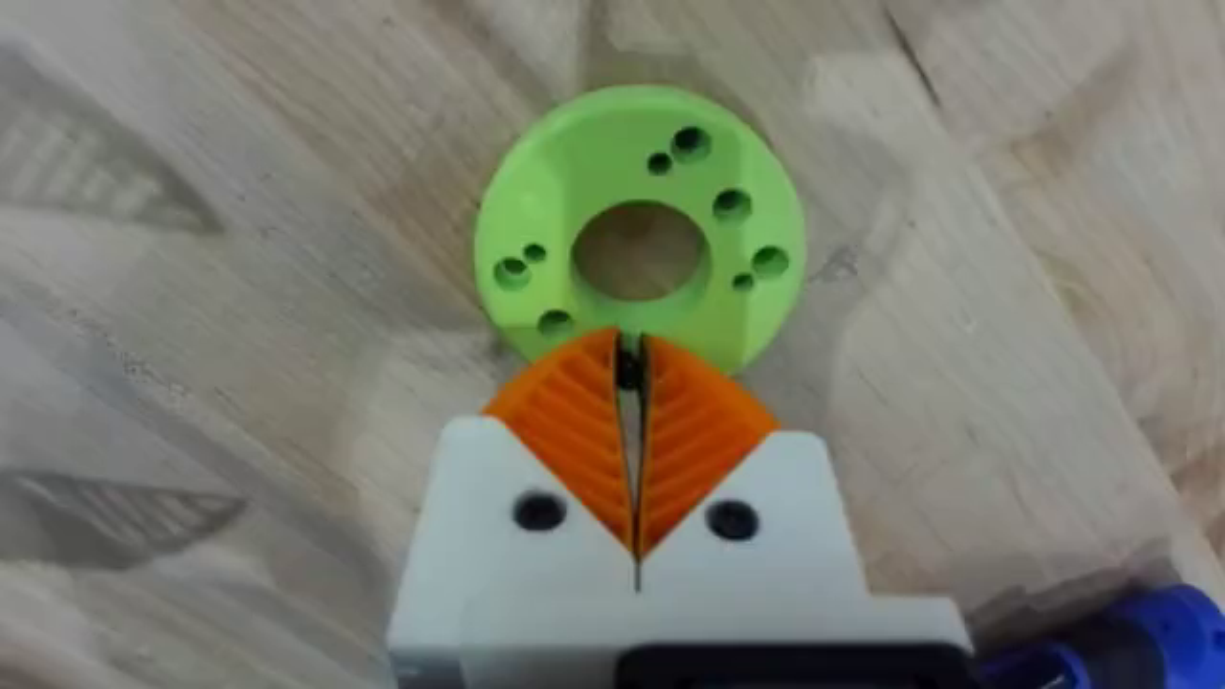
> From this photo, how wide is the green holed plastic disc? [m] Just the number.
0.084
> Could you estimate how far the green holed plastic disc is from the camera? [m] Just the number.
0.170
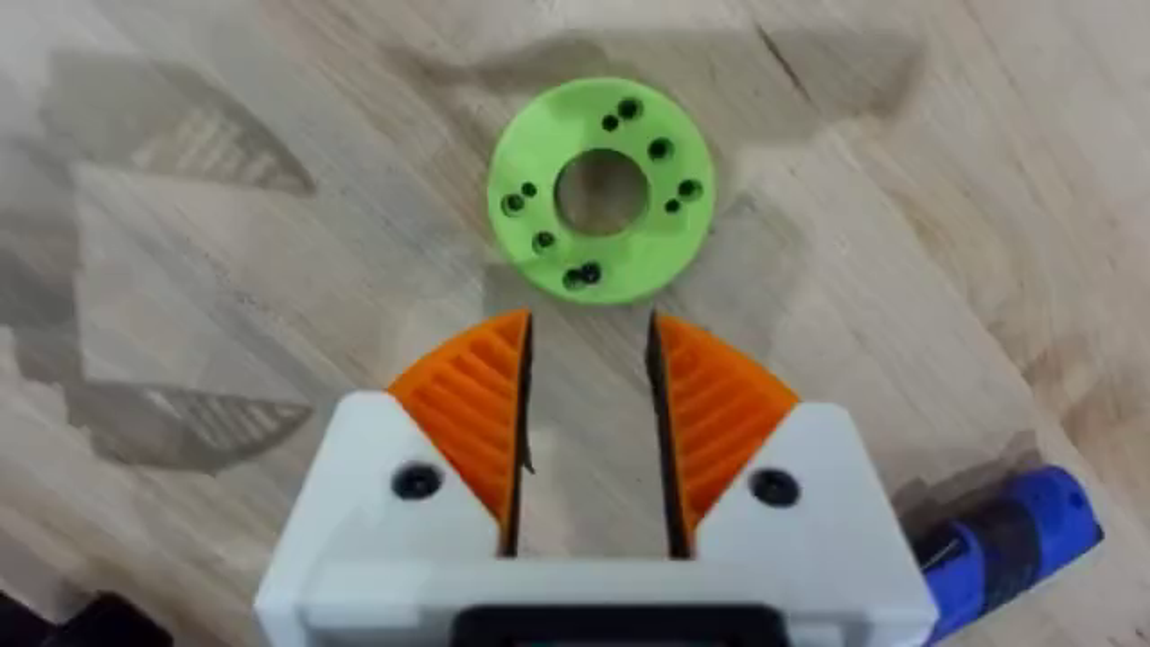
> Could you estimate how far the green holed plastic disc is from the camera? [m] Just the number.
0.243
